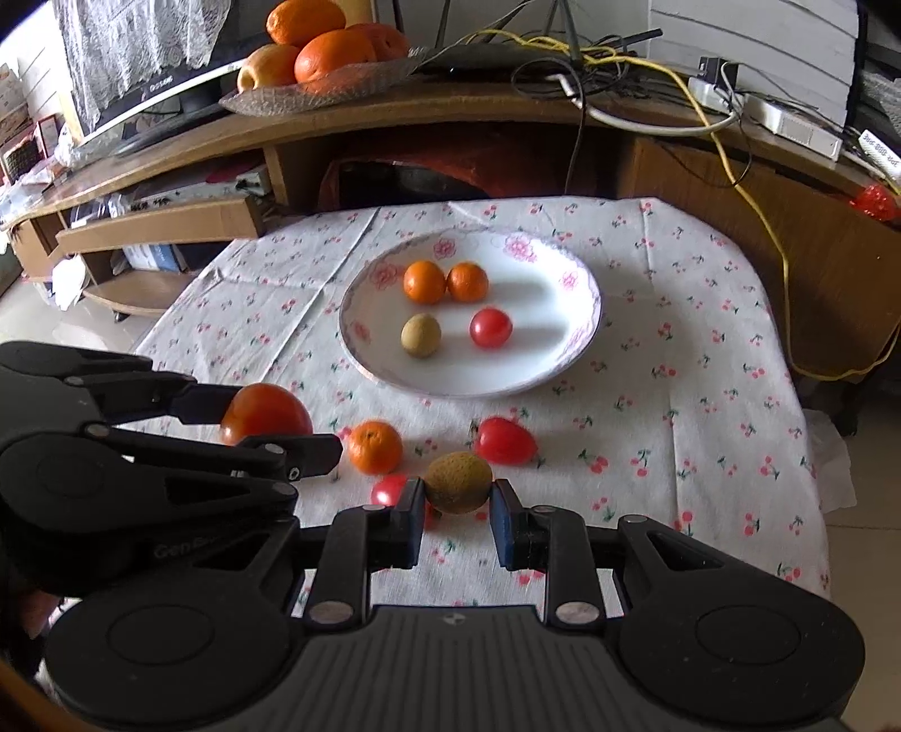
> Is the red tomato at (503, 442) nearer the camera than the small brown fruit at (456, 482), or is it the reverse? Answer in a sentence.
Checking the red tomato at (503, 442) against the small brown fruit at (456, 482), the one with less depth is the small brown fruit.
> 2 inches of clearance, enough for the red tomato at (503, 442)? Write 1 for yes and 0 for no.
1
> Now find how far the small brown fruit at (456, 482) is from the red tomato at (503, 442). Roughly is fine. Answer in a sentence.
The 3D distance between the red tomato at (503, 442) and the small brown fruit at (456, 482) comes to 9 centimetres.
